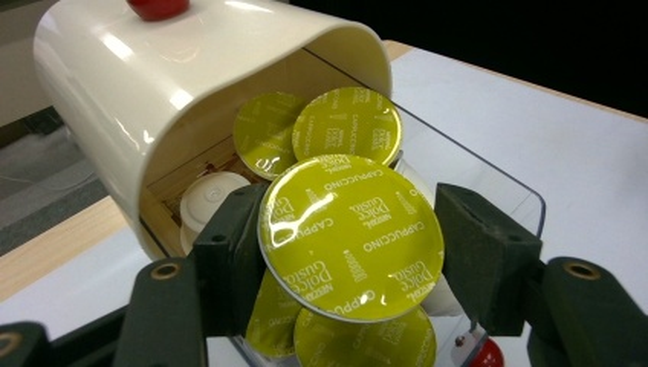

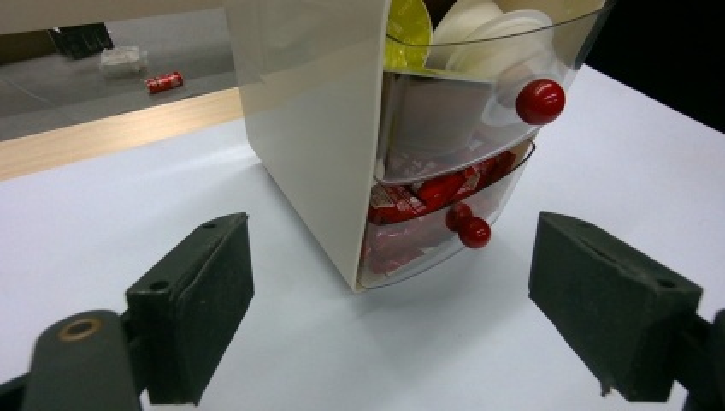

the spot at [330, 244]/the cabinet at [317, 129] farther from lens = the spot at [330, 244]
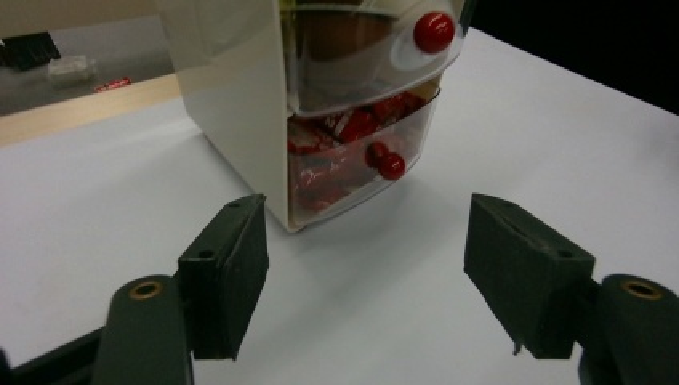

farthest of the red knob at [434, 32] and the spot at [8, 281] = the spot at [8, 281]
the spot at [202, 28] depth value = 19.0 cm
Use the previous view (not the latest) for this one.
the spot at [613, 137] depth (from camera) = 37.9 cm
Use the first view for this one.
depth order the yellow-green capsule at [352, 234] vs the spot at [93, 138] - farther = the spot at [93, 138]
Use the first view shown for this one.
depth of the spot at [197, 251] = 7.0 cm
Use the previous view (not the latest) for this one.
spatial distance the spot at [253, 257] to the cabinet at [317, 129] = 11.5 cm
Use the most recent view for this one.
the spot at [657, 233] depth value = 26.7 cm
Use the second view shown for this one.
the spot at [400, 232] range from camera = 18.9 cm
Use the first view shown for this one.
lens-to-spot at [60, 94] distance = 15.0 cm
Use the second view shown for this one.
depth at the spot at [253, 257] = 24.8 cm
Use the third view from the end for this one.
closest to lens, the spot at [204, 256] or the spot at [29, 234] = the spot at [204, 256]
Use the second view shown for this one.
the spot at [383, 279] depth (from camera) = 21.3 cm
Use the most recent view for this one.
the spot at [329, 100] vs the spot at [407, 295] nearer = the spot at [329, 100]
